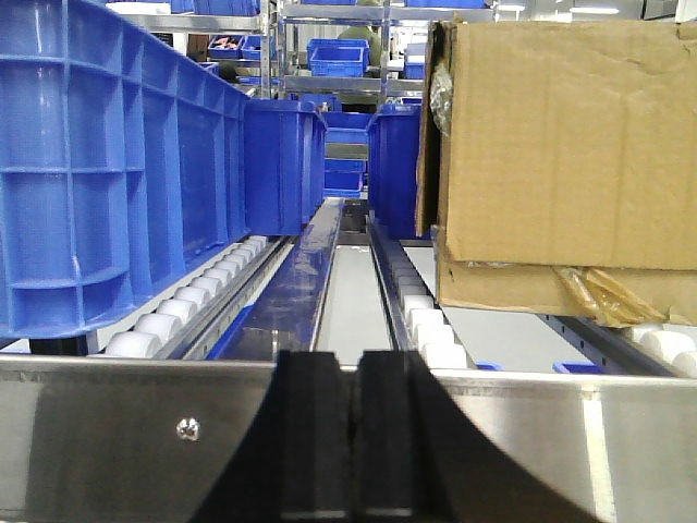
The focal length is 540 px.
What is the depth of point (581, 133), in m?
0.339
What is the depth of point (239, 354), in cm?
24.7
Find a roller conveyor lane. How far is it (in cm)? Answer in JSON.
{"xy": [420, 316], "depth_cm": 37.9}
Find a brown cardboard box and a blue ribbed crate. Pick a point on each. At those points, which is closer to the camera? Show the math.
Brown cardboard box: pixel (561, 153), depth ≈ 34.2 cm
Blue ribbed crate: pixel (110, 165), depth ≈ 28.2 cm
Compare the depths: 28.2 < 34.2
Closer: blue ribbed crate
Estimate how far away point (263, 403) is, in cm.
9.3
